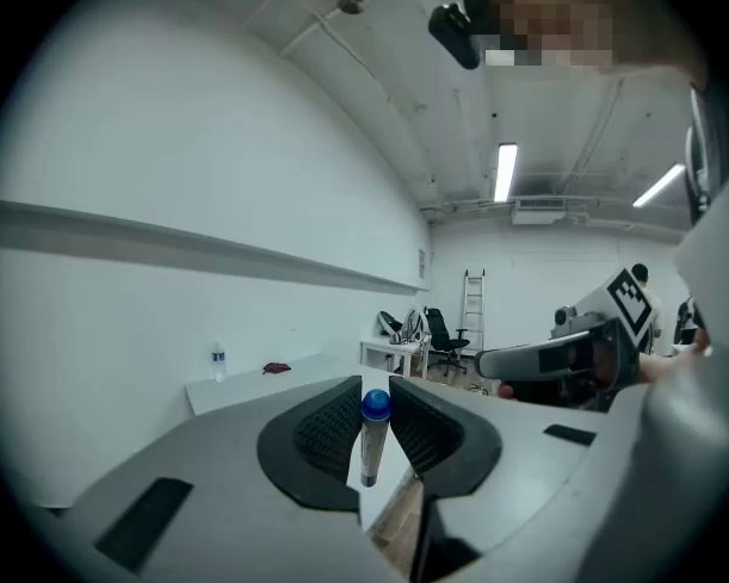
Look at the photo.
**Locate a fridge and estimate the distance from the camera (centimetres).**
Fridge not visible

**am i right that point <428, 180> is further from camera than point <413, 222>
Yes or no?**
No

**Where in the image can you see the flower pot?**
Not found

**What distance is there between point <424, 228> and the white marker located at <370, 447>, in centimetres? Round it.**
381

